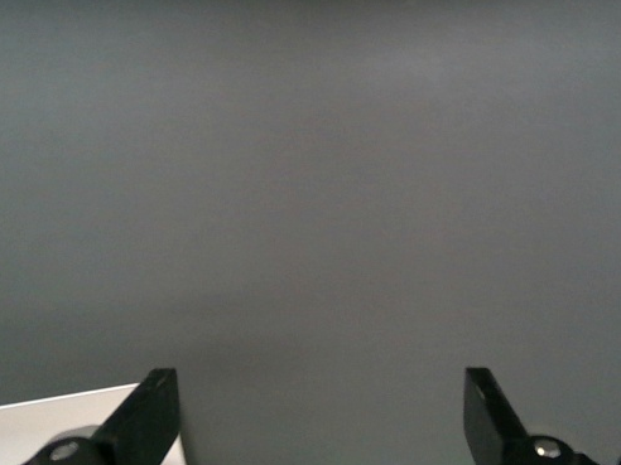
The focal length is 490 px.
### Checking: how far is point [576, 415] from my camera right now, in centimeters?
66.5 centimeters

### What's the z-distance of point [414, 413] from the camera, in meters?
0.673 meters

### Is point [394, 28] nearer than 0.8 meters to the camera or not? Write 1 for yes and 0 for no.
1

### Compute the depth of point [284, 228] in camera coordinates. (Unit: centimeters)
62.9 centimeters

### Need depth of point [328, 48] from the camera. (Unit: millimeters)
583 millimeters

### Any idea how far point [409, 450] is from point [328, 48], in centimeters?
55.3 centimeters

